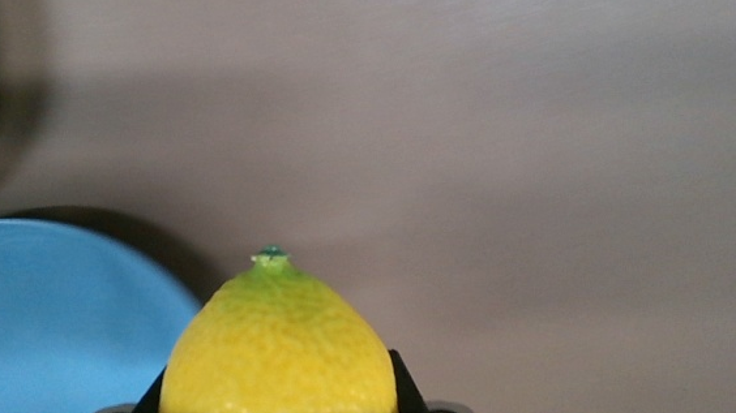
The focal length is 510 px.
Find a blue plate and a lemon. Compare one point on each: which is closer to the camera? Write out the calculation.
Blue plate: at (38, 325), depth ≈ 26.4 cm
Lemon: at (279, 400), depth ≈ 10.1 cm
Comparison: 10.1 < 26.4
Answer: lemon
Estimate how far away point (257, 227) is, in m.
0.26
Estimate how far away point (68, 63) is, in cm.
23.6
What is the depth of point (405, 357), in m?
0.28
